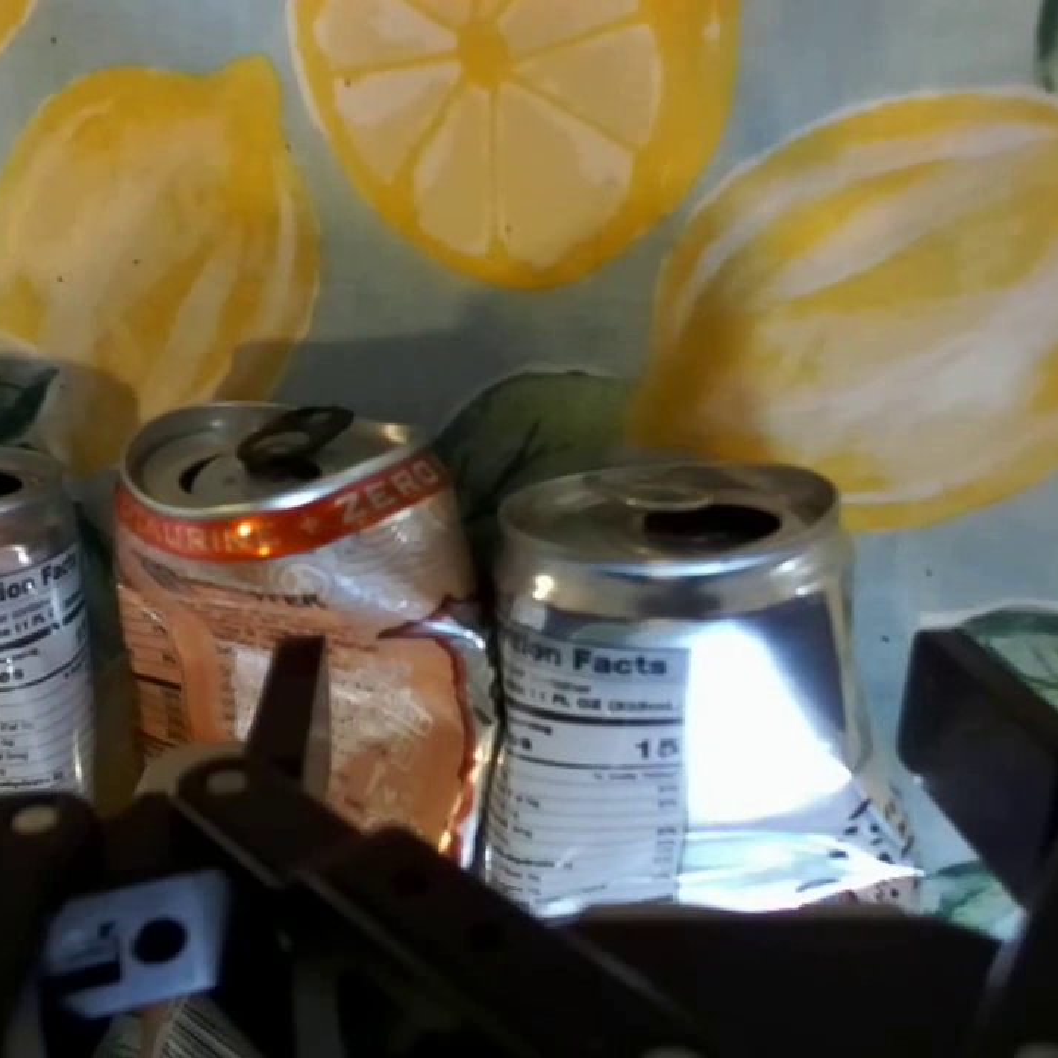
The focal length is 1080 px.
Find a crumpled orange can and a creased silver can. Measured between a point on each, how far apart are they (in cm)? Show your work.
Crumpled orange can: pixel (372, 632), depth ≈ 17.8 cm
Creased silver can: pixel (695, 692), depth ≈ 16.0 cm
Gap across the image ≈ 4.9 cm
Depth gap = 17.8 - 16.0 = 1.8 cm
Total distance = √(gap across the image² + depth gap²) = √(4.9² + 1.8²) = 5.2 cm
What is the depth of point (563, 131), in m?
0.189
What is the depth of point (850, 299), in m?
0.186
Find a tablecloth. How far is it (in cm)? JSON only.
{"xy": [488, 149], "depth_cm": 19.3}
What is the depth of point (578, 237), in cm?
19.4
